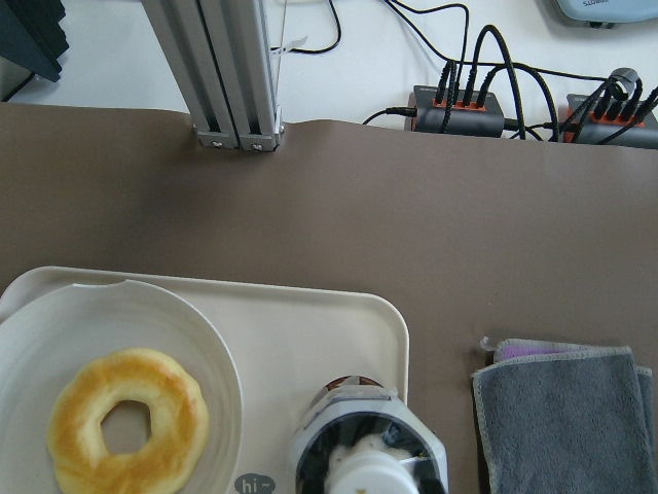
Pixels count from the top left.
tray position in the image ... x=307, y=315
